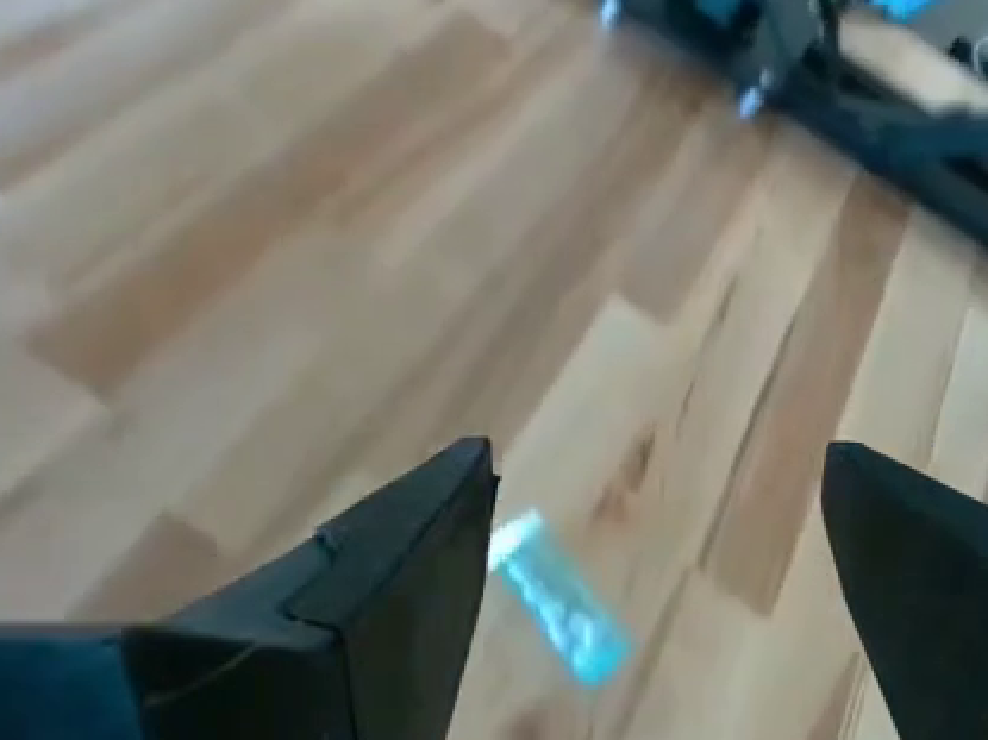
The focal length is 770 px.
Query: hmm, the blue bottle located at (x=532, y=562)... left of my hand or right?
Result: Pretty sure it's left.
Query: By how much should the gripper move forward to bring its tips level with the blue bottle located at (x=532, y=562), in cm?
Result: 15.3 cm or so.
